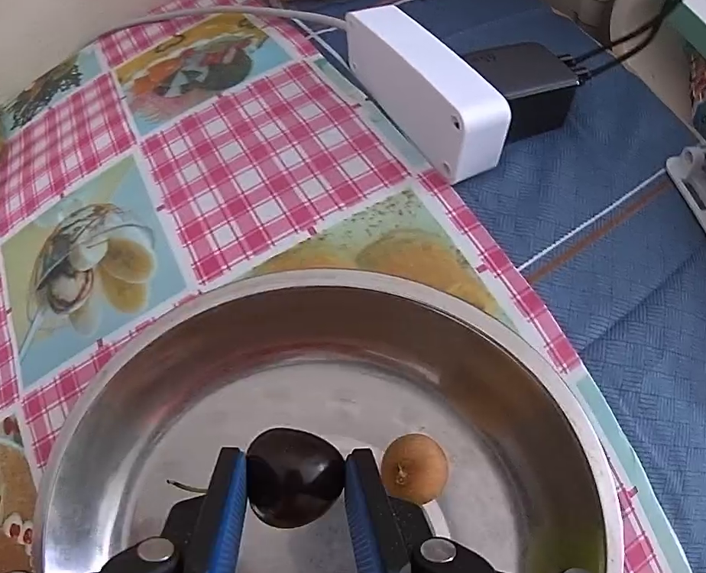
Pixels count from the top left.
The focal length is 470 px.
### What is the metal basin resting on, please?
A patterned tablecloth

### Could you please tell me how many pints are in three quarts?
Six pints

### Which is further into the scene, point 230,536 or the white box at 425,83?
white box at 425,83

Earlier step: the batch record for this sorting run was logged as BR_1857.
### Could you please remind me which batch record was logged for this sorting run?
The batch record logged was BR_1857.

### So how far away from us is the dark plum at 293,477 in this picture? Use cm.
11.1

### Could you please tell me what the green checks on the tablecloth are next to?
The checks are pink, not green.

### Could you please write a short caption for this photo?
Gripper over a metal basin

